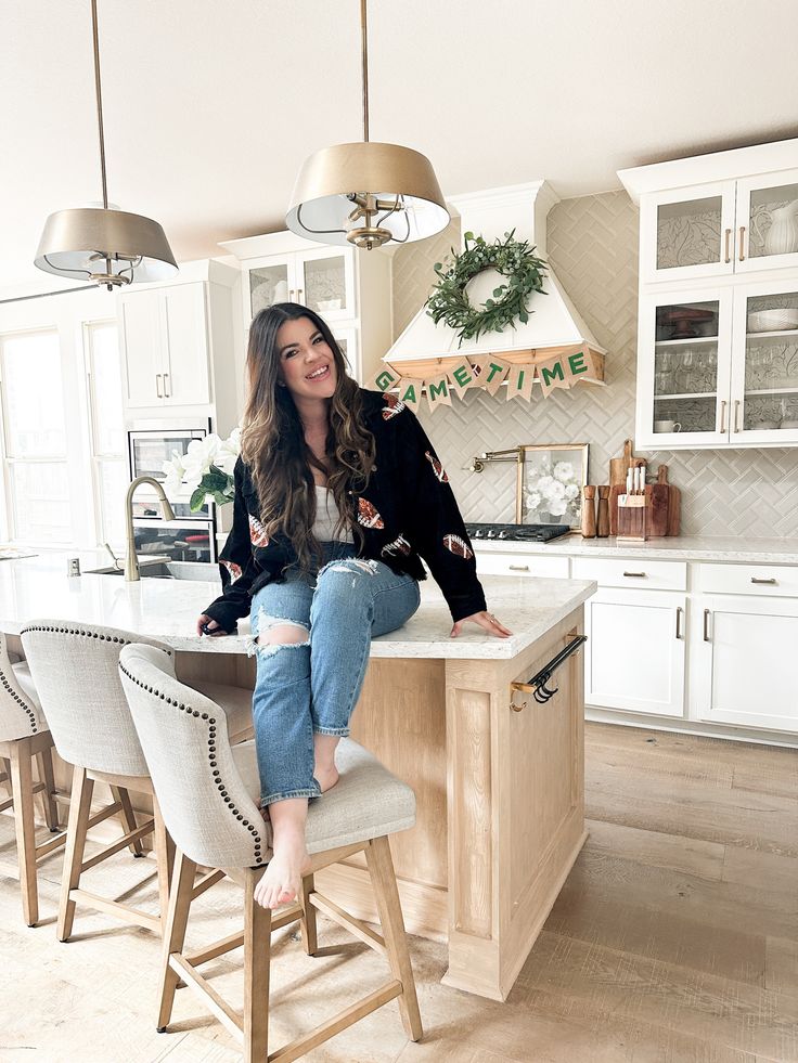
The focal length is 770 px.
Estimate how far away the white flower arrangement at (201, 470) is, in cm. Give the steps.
Edges: (201, 437), (201, 510)
Physical size ≈ 22.3 cm
Size in pixels = 510 - 437 = 73 px
Depth = focal length · physical size / size in pixels = 770 · 22.3 / 73 = 235.2 cm
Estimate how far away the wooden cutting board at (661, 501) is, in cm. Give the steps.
Edges: (663, 464), (664, 538)
Physical size ≈ 37.4 cm
Size in pixels = √((664 - 663)² + (538 - 464)²) = 74 px
Depth = focal length · physical size / size in pixels = 770 · 37.4 / 74 = 389.2 cm
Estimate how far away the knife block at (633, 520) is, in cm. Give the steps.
Edges: (632, 494), (631, 542)
Physical size ≈ 23.9 cm
Size in pixels = √((632 - 631)² + (542 - 494)²) = 48 px
Depth = focal length · physical size / size in pixels = 770 · 23.9 / 48 = 383.4 cm
